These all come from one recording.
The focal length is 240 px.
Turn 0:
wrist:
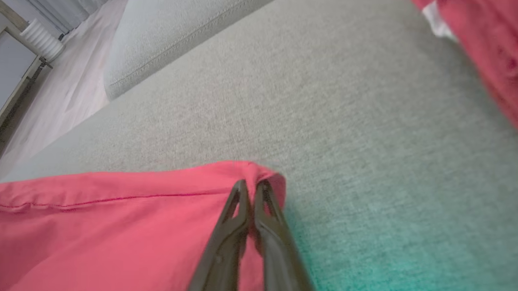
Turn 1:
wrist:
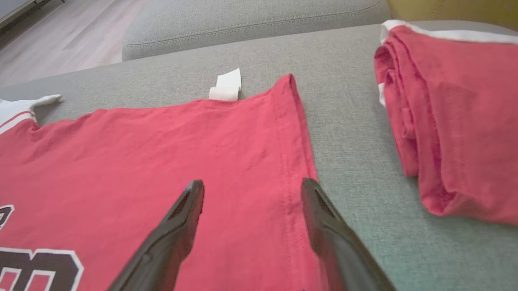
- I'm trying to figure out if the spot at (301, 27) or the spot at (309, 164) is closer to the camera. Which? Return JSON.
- {"result": "spot at (309, 164)"}
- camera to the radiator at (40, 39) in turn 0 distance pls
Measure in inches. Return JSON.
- {"result_in": 96.5}
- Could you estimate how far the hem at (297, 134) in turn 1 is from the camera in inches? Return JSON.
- {"result_in": 7.1}
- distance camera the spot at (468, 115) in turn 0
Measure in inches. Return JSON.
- {"result_in": 4.1}
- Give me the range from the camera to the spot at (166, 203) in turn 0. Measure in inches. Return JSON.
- {"result_in": 5.3}
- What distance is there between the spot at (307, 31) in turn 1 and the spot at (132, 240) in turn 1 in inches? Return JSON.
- {"result_in": 17.0}
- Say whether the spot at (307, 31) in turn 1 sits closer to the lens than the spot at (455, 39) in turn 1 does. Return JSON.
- {"result": false}
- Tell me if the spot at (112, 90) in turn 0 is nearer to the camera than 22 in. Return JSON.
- {"result": true}
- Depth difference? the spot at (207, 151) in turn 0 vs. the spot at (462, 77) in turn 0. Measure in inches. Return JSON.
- {"result_in": 1.5}
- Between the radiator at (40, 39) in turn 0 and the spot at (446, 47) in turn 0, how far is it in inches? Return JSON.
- {"result_in": 138.3}
